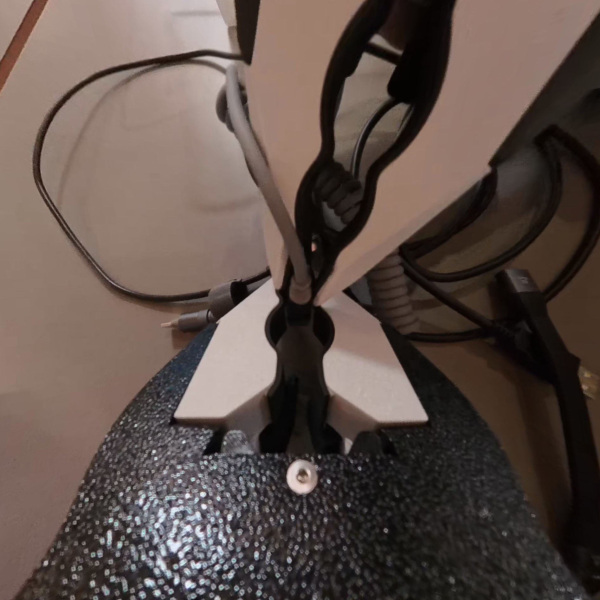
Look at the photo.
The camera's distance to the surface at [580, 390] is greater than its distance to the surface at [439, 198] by 0.043 metres.
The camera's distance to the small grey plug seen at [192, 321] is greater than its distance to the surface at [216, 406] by 0.082 metres.
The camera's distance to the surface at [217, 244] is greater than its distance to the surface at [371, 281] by 0.044 metres.
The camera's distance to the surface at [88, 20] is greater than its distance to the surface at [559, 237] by 0.105 metres.
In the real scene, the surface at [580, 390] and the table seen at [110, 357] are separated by 0.243 metres, point to point.
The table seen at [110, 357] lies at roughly 0.159 metres from the camera.
